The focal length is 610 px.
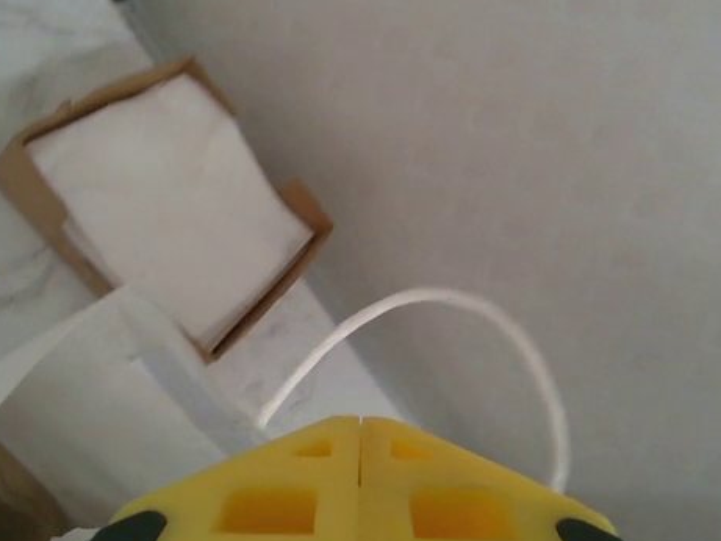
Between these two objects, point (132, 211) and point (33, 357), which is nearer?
point (33, 357)

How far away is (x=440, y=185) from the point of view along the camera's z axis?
58.0 cm

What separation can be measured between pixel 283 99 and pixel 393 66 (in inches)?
5.13

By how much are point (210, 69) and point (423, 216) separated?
281 mm

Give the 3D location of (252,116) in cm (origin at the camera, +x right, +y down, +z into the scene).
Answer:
(-11.6, -16.5, 65.3)

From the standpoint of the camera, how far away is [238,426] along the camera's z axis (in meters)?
0.199

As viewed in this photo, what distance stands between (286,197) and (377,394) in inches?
8.64

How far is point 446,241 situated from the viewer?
604mm

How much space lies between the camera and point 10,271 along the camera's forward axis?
421mm

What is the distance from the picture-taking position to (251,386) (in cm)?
52.6

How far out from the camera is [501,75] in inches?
20.07

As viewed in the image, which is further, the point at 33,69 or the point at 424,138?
the point at 424,138

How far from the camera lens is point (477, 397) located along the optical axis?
669 millimetres

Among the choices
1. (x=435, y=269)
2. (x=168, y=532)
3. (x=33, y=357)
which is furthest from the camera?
(x=435, y=269)

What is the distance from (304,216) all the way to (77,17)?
0.273m

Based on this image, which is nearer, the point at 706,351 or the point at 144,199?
the point at 144,199

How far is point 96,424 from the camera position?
0.877ft

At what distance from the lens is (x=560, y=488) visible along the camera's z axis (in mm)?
665

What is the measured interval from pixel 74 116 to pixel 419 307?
0.375 meters

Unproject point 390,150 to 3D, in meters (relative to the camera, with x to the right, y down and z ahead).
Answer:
(0.029, -0.116, 0.591)

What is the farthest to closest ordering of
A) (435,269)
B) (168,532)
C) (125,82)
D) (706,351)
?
(435,269)
(706,351)
(125,82)
(168,532)

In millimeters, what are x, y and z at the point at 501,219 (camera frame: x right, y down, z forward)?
(130, -47, 565)

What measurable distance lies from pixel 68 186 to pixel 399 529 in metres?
0.442
